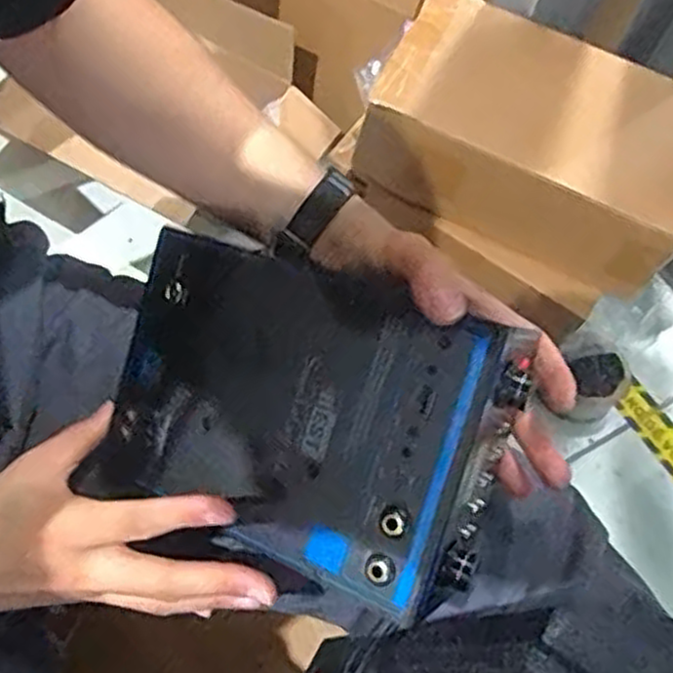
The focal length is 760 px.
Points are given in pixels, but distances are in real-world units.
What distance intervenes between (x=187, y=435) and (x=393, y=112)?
1.210 feet

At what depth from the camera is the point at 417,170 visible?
27.40 inches

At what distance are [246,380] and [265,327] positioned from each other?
3.2cm

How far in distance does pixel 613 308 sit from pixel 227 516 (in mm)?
632

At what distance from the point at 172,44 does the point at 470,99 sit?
0.33 meters

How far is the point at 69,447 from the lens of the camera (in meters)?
0.43

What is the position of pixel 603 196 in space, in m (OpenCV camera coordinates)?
(0.221, -0.117, 0.655)

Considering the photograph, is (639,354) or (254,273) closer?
(254,273)

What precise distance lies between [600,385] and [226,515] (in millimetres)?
610

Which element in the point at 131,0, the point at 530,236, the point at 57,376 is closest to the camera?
the point at 131,0

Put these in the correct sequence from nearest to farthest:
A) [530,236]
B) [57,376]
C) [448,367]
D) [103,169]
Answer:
1. [448,367]
2. [57,376]
3. [530,236]
4. [103,169]

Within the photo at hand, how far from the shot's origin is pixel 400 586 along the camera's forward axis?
376mm

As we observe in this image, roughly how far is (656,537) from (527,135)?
458 millimetres

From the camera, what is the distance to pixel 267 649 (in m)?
0.75

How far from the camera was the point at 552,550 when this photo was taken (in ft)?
1.58

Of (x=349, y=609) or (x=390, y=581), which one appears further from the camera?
(x=349, y=609)

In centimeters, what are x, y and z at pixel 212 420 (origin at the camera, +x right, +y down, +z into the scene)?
(-7.0, 4.7, 42.2)

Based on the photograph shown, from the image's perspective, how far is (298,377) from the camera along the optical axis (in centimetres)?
40.4

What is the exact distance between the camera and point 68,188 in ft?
3.16

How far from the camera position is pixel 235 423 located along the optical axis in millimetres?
418

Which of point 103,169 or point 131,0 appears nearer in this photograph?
point 131,0

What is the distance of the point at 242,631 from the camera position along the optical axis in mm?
754

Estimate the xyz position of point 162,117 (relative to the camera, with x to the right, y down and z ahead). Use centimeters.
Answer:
(-9.9, -12.4, 42.5)
